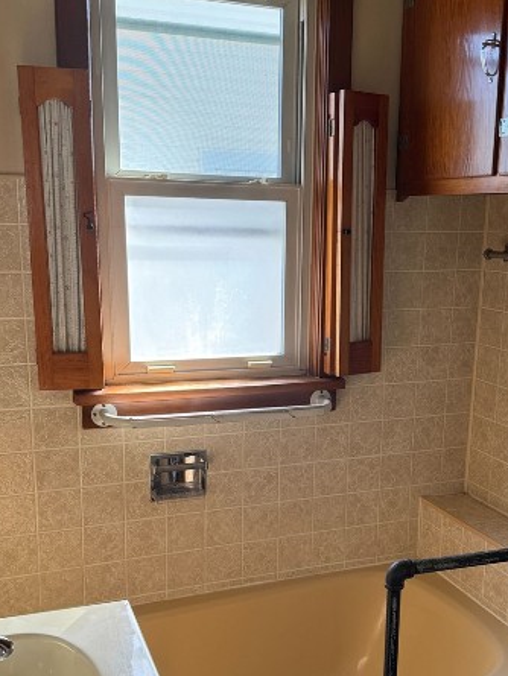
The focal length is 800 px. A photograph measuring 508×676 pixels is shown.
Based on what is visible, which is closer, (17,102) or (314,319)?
(17,102)

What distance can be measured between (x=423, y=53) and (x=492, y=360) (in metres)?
0.96

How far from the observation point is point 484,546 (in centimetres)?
234

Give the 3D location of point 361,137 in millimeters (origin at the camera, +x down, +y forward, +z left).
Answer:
(-574, 2360, -312)

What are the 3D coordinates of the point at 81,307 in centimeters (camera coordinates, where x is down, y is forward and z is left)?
(-7, 214, 44)

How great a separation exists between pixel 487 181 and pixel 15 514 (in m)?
1.52

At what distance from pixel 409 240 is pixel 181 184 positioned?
2.41ft

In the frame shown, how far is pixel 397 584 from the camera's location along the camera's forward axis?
5.47 feet

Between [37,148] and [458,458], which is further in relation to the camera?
[458,458]

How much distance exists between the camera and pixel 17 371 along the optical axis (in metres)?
2.16

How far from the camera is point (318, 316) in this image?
2.46 meters

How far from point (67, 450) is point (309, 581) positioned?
88cm

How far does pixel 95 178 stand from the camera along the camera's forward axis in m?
2.16

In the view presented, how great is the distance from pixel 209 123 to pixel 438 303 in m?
0.91

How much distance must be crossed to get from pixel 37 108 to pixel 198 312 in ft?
2.23

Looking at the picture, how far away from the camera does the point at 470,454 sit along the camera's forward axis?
8.83 ft

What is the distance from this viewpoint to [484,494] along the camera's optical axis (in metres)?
2.63

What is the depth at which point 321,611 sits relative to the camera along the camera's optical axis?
2.53m

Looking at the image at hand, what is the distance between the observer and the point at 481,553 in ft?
5.67

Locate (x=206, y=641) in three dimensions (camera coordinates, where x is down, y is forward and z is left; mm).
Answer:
(922, 2381, 146)

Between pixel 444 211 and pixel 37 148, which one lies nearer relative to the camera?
pixel 37 148
